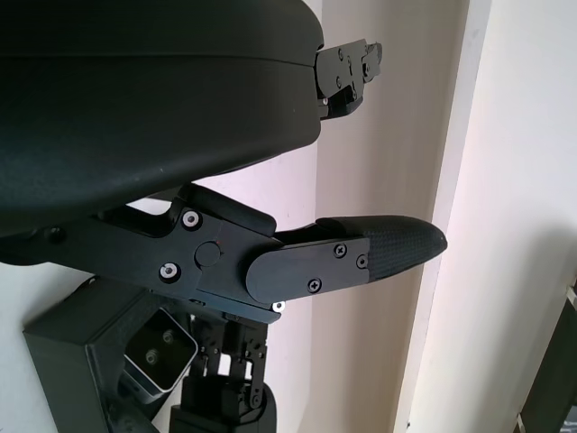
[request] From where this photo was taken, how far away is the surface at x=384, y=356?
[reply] 62.3 centimetres
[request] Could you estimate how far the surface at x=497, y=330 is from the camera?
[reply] 56.4 centimetres
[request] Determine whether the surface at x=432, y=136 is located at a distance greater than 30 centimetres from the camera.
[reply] Yes
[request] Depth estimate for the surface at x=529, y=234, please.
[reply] 49.2 centimetres
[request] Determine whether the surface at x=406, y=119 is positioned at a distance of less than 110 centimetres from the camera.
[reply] Yes
